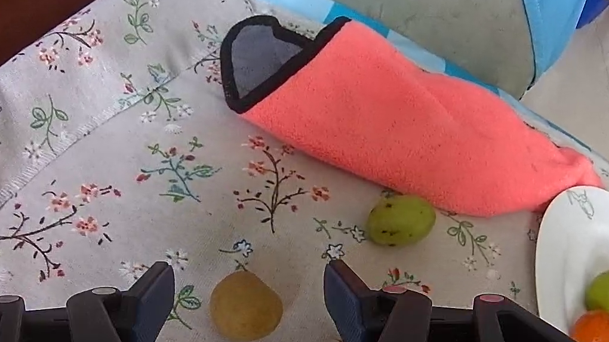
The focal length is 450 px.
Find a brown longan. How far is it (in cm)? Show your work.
Position in the image: (245, 307)
Endpoints: (215, 286), (272, 333)
Size in pixels = √((272 − 215)² + (333 − 286)²) = 74 px
True size ≈ 3.1 cm
Depth = focal length × true size / size in pixels = 450 × 3.1 / 74 = 18.9 cm
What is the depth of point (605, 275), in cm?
20.5
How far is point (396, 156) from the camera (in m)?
0.242
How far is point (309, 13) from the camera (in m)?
0.360
